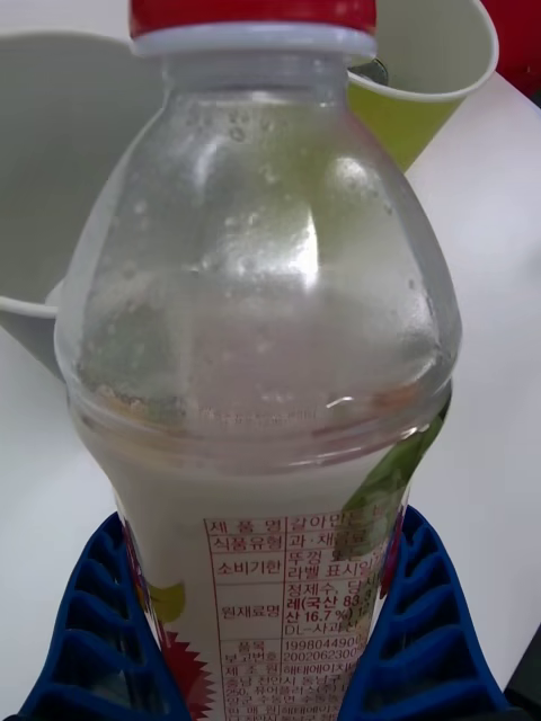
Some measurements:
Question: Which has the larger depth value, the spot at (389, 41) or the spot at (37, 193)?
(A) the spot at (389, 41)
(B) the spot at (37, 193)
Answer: A

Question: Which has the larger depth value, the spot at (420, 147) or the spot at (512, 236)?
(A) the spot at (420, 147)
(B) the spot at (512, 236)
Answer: B

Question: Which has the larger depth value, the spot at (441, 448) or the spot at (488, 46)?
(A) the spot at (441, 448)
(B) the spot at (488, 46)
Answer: A

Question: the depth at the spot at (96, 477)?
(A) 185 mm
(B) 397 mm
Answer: B

